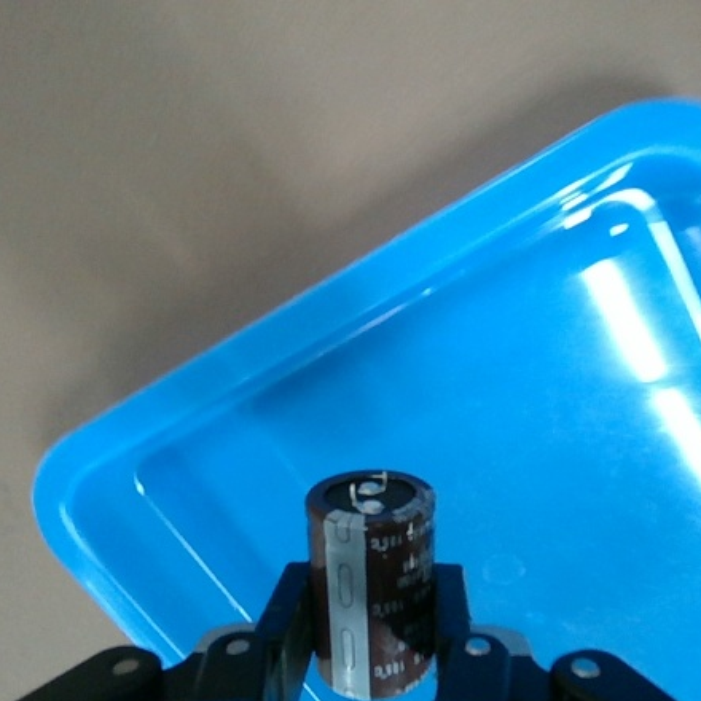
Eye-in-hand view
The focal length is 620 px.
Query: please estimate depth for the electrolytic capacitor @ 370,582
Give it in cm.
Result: 13.3 cm
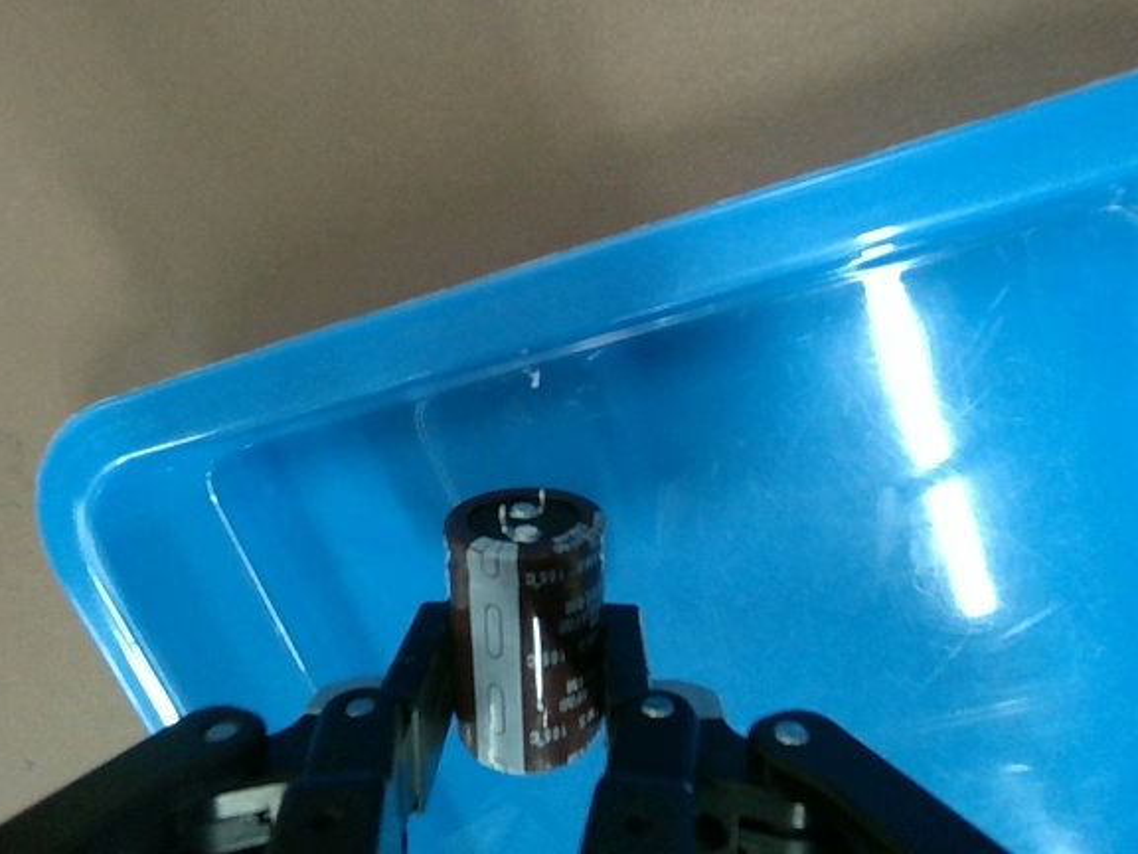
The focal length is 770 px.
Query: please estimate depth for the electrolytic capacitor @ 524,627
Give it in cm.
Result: 13.0 cm
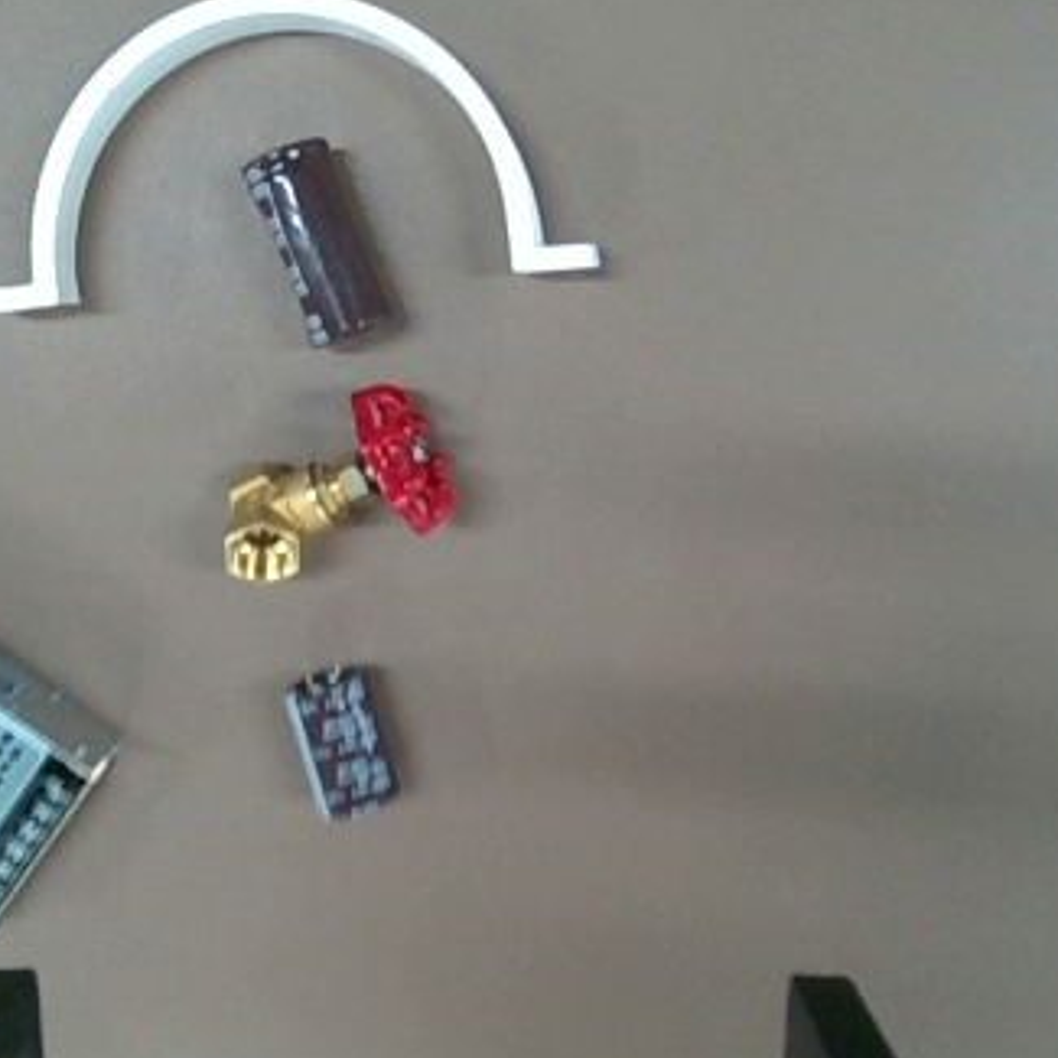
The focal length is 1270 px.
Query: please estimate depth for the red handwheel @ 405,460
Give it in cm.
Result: 39.4 cm
